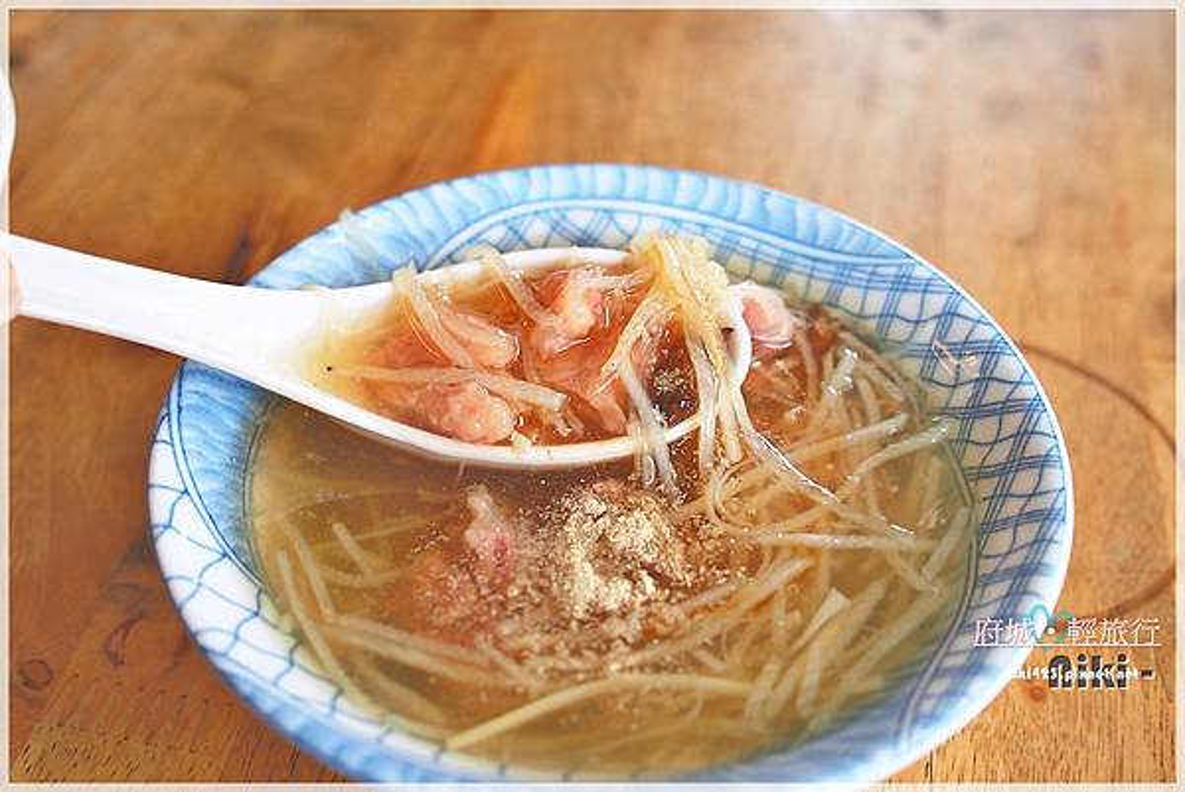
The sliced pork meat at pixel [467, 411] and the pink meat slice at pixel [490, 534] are 23 mm apart.
